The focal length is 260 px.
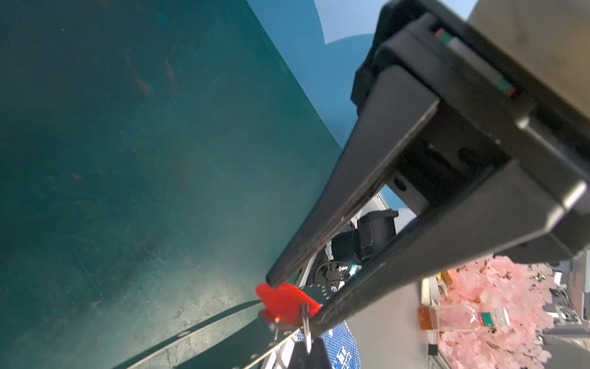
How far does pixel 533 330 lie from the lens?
763 mm

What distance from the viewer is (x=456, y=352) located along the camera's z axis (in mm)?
747

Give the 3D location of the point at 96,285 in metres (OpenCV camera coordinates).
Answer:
(-0.182, 0.087, 0.239)

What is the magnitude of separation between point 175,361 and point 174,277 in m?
0.080

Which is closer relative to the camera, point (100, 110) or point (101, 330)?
point (101, 330)

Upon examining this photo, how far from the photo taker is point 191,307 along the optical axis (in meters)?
0.289

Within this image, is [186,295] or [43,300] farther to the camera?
[186,295]

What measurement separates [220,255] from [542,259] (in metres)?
0.317

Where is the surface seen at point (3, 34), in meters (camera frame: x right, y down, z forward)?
(-0.265, -0.128, 0.258)

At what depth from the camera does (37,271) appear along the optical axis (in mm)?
216

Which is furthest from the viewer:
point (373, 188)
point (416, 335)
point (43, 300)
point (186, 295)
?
point (416, 335)

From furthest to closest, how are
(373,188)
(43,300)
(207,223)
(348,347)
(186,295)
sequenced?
1. (348,347)
2. (207,223)
3. (186,295)
4. (43,300)
5. (373,188)

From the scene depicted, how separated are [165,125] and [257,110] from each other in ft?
0.578

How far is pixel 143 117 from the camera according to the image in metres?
0.324

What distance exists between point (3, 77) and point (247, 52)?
0.343 metres

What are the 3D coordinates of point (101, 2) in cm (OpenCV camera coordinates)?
(-23.0, -20.3, 33.6)

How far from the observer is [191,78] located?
1.290ft

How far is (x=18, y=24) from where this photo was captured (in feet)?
0.881

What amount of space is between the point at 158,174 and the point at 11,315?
0.164 m

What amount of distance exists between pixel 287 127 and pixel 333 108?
0.575 feet

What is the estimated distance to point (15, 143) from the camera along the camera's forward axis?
23.6 centimetres

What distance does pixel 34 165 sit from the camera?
0.239 meters
